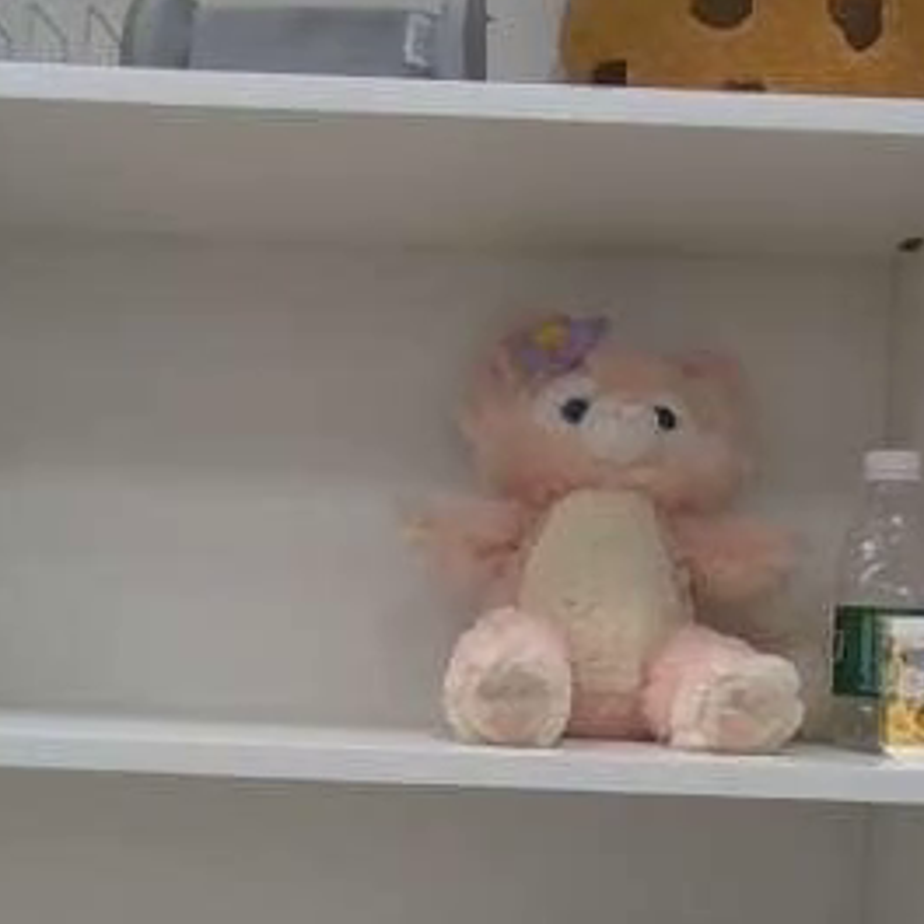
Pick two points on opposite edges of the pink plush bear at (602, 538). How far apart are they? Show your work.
Actual size ≈ 20.5 cm
Endpoints: (433, 551), (765, 526)
Apparent size = sqrt((765 - 433)^2 + (551 - 526)^2) = 333 px
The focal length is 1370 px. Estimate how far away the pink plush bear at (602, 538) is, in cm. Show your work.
Distance = focal length * actual size / apparent size = 1370 * 20.5 / 333 = 84.3 cm
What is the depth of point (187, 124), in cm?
72.5
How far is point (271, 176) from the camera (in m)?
0.802
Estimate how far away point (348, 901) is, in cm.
95.4
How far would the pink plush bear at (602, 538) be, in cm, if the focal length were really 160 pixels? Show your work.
Distance = focal length * actual size / apparent size = 160 * 20.5 / 333 = 9.8 cm
